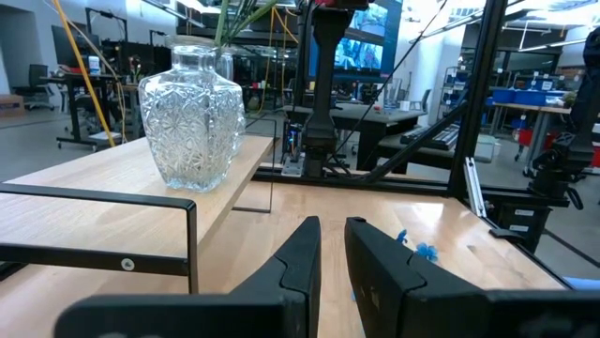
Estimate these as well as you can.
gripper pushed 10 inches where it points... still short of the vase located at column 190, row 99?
no
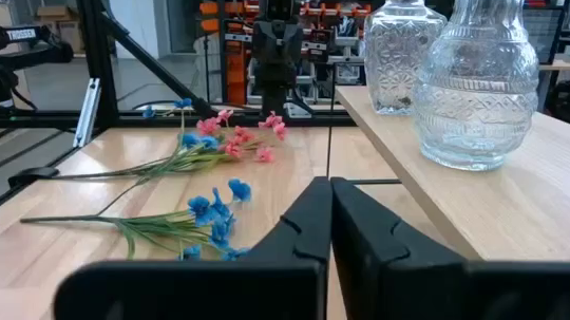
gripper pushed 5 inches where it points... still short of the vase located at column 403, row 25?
yes
